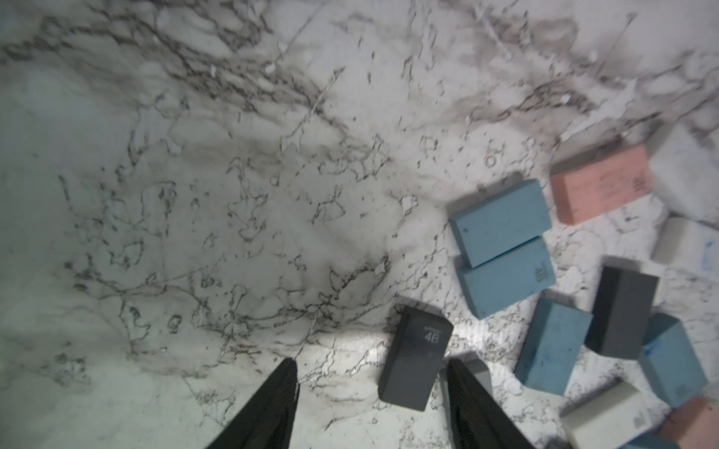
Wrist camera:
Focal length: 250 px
For this photo, is the spot at pixel (x=570, y=298) or the spot at pixel (x=430, y=60) closer to the camera?
=> the spot at pixel (x=430, y=60)
How far away from the viewer does the spot at pixel (x=567, y=127) sit?
=> about 126 millimetres
Say the depth of the spot at pixel (x=105, y=179).
=> about 109 millimetres
The spot at pixel (x=570, y=298) is how far from the spot at pixel (x=360, y=122)?
=> about 142 millimetres
distance from camera to the spot at pixel (x=360, y=122)?
=> about 116 millimetres
In this picture, how far from the camera is the spot at pixel (x=363, y=359)?
=> about 130 millimetres
distance camera the spot at pixel (x=438, y=49)
=> about 116 millimetres
How distant is the spot at pixel (x=105, y=179) from the spot at pixel (x=438, y=49)?
=> about 157 millimetres
